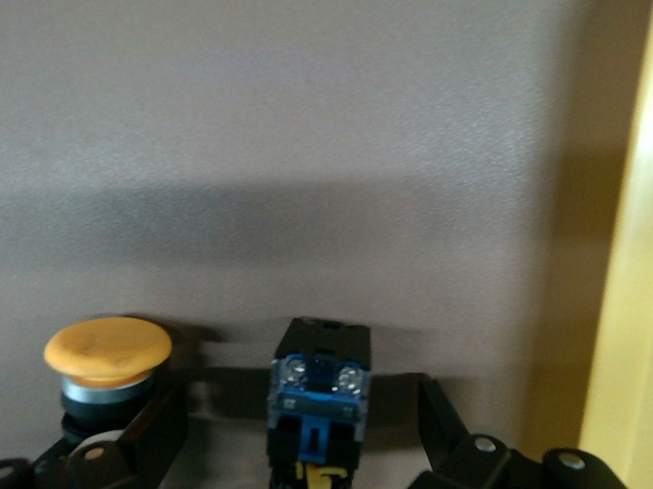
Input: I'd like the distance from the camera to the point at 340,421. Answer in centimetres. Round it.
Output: About 12 centimetres.
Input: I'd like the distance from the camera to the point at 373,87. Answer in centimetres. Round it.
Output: About 13 centimetres.
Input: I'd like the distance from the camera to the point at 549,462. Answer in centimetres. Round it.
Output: About 10 centimetres.
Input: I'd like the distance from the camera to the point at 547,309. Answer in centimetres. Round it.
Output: About 14 centimetres.
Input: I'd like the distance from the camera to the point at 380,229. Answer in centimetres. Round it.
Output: About 14 centimetres.
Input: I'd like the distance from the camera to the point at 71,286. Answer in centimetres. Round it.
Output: About 16 centimetres.
